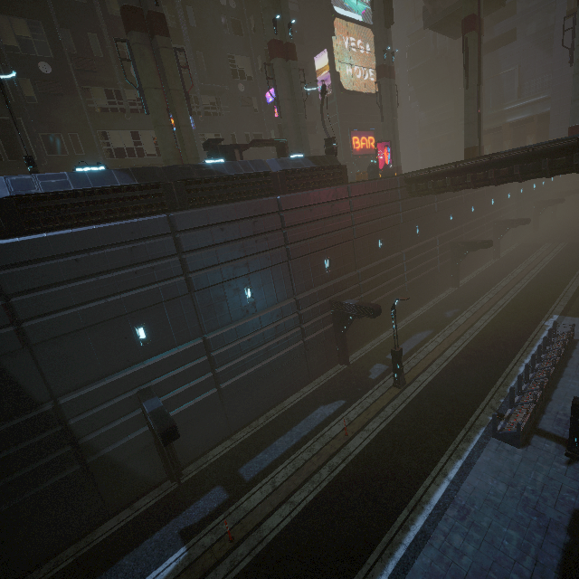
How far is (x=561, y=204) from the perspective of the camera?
196 feet

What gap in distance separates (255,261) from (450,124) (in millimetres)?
54138

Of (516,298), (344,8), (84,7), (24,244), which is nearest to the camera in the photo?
(24,244)

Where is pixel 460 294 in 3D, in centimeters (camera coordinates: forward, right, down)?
(2861, 1694, 49)

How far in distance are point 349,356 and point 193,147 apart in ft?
56.8

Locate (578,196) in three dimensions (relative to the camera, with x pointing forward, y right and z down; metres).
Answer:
(57.25, 57.16, -18.34)

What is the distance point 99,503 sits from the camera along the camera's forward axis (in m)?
12.2

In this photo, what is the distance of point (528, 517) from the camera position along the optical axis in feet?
31.7

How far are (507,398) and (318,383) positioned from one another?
10.1 meters

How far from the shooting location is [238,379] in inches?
614

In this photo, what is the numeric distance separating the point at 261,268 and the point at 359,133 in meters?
27.5

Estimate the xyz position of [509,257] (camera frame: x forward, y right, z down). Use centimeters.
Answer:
(3712, 2825, -412)

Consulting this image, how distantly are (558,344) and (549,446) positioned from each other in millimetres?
8371

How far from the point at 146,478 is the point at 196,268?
9925 mm

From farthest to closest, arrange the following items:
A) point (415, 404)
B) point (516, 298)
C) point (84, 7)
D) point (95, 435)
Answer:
point (516, 298) → point (84, 7) → point (415, 404) → point (95, 435)

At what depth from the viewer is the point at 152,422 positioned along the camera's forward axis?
1055 cm

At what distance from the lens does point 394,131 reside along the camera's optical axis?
29141 mm

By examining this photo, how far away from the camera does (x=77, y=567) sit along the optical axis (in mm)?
10789

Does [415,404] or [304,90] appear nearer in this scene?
[415,404]

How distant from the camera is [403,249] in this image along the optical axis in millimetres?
24656

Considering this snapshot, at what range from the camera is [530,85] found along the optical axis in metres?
35.8

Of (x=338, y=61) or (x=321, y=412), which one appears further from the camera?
(x=338, y=61)

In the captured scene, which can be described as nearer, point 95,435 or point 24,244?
point 24,244
